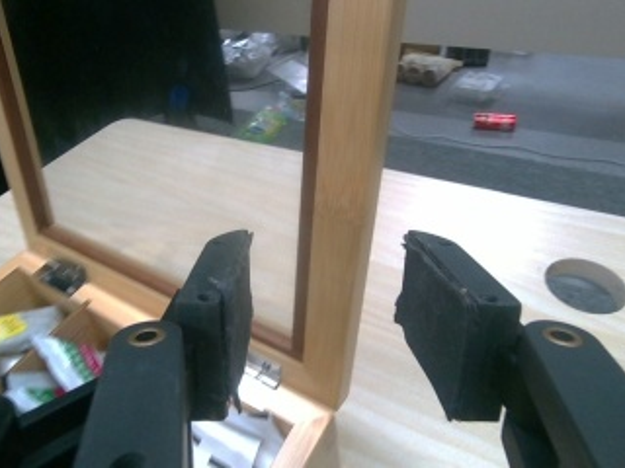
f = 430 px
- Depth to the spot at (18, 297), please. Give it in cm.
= 25.9
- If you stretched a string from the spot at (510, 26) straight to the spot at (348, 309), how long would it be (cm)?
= 147.7
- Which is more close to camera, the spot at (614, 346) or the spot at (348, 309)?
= spot at (348, 309)
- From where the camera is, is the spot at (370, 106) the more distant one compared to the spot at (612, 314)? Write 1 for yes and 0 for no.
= 0
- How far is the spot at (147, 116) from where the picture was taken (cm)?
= 18.3
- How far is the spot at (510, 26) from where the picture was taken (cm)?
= 133.2
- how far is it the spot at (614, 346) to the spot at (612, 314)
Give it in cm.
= 2.5
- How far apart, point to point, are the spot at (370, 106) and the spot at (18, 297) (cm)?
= 25.7
